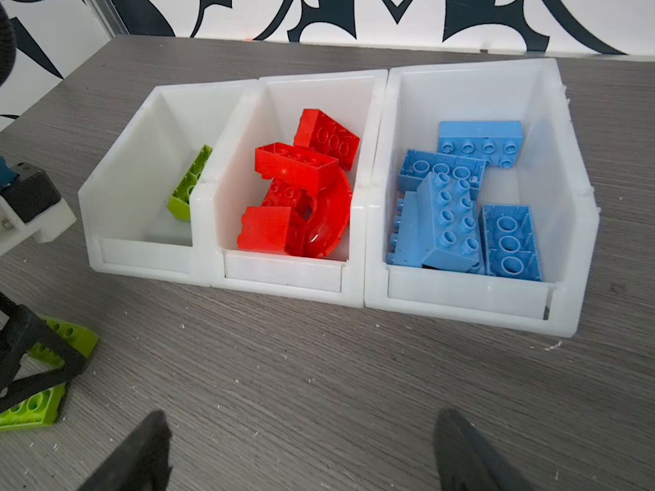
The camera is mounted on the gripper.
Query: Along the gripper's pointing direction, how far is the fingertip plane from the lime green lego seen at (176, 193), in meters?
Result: 0.27 m from the fingertips.
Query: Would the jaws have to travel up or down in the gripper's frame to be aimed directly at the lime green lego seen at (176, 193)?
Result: Move down.
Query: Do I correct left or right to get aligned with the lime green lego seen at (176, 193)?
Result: Should be left.
